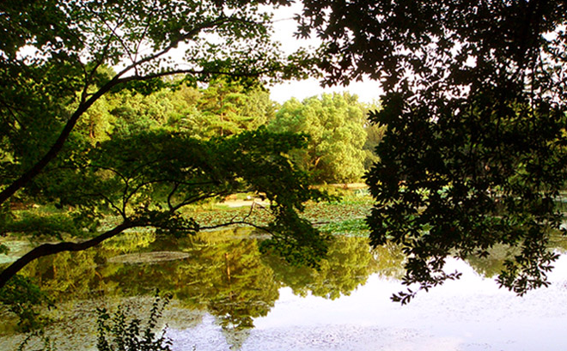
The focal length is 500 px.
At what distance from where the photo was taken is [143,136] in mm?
4932

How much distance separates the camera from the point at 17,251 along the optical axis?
45.9 ft

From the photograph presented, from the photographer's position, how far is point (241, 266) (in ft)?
37.8

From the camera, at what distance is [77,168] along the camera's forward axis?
540 centimetres

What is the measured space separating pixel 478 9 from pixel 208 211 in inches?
728

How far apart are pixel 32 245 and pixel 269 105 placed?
2514 cm

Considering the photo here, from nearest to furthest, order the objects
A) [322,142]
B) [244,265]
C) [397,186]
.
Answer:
1. [397,186]
2. [244,265]
3. [322,142]

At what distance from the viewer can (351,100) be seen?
40192 millimetres

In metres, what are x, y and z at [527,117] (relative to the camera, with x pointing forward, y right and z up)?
(4.49, 2.20, 0.53)

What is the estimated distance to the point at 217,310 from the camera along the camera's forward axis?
8.33 meters

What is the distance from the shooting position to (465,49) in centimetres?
466

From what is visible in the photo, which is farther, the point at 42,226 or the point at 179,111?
the point at 179,111

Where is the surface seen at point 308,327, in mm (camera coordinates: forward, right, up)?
(7622, 387, -2322)

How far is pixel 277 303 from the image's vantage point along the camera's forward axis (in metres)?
8.79

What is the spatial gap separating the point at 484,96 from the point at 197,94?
124 ft

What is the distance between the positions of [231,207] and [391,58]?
1876 centimetres

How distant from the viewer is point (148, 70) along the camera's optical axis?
5.50 meters

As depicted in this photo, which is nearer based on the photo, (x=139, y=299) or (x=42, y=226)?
(x=42, y=226)

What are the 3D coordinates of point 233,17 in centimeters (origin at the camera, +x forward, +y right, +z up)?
(542, -54, 171)

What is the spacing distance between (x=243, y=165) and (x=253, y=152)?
0.94 ft

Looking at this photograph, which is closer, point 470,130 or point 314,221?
point 470,130

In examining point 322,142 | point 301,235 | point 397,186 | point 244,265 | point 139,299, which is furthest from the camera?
point 322,142

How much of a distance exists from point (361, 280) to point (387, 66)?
255 inches
